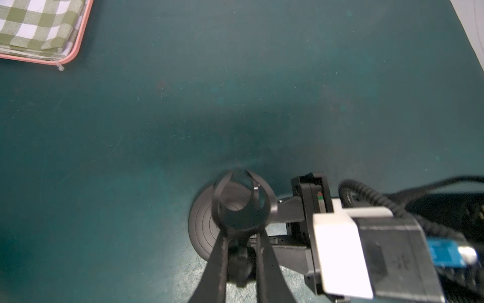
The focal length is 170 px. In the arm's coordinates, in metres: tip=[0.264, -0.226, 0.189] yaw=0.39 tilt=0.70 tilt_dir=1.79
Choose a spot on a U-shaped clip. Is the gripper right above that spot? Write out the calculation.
U-shaped clip: at (217, 202)
Where the gripper would land: (239, 244)
Offset right in the image ≈ -0.013 m
Offset up in the image ≈ 0.021 m
Image right, in the arm's axes = (cos(yaw), sin(yaw)) = (cos(0.39), sin(0.39)) = (0.925, 0.380)
Image up, in the arm's axes = (-sin(yaw), cos(yaw)) = (-0.380, 0.925)
Move = offset right * image right + offset up * image up = -0.013 * (0.925, 0.380) + 0.021 * (-0.380, 0.925) = (-0.020, 0.014) m
Target = tip + move = (0.264, -0.226) + (-0.020, 0.014) = (0.244, -0.212) m
Length of the move = sqrt((-0.020)^2 + 0.014^2) = 0.024 m
Lined up (within 0.02 m)? 0.024 >= 0.02, so no
